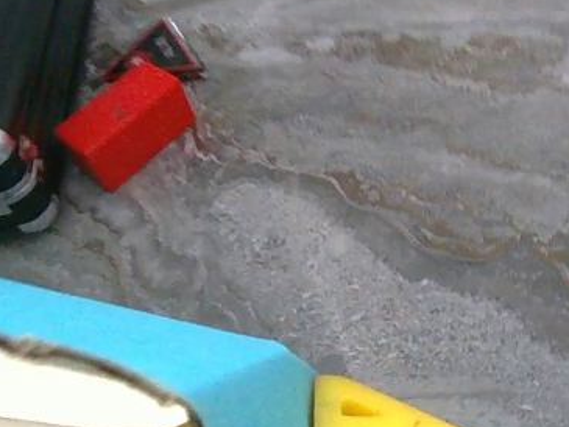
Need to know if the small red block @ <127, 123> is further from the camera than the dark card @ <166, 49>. No.
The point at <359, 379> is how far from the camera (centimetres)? About 22.3 centimetres.
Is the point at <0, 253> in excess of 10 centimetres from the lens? Yes.
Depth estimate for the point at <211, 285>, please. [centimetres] I'd estimate 26.0 centimetres.
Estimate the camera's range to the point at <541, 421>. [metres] 0.203 metres, roughly.
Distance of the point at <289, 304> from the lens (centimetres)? The point at <289, 304> sits about 24.7 centimetres away.
